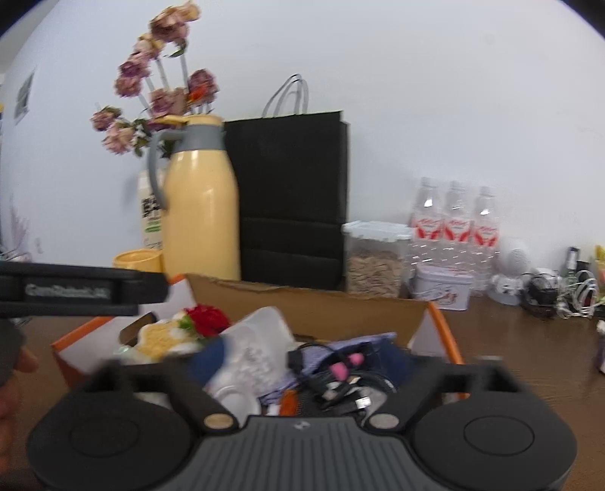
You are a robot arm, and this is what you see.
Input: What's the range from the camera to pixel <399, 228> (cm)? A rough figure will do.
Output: 48 cm
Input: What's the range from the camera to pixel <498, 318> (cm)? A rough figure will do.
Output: 42 cm
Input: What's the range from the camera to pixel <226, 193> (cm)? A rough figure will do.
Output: 43 cm
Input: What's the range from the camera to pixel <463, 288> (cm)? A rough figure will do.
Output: 44 cm
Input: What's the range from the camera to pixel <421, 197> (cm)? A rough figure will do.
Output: 52 cm
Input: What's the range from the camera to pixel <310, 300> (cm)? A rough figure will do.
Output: 34 cm
